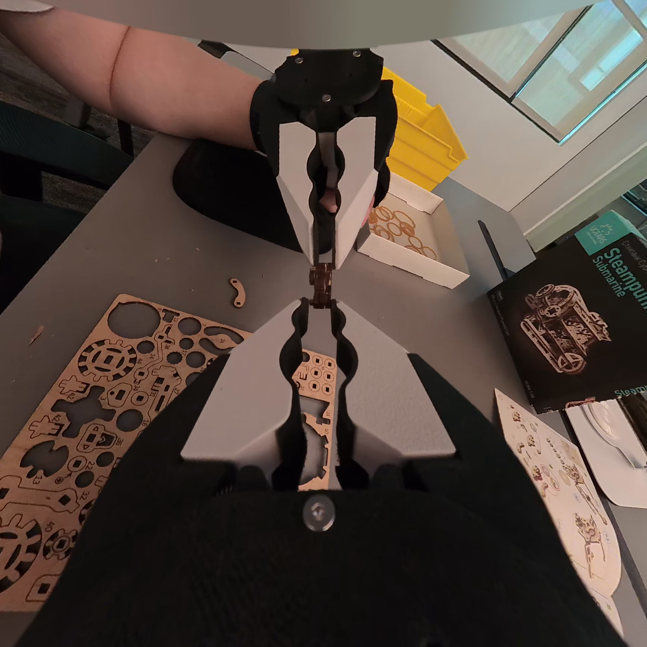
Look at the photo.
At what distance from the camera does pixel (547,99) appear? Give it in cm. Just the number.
231.5
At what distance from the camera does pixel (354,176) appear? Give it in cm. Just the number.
16.7
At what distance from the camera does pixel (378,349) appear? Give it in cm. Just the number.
9.7
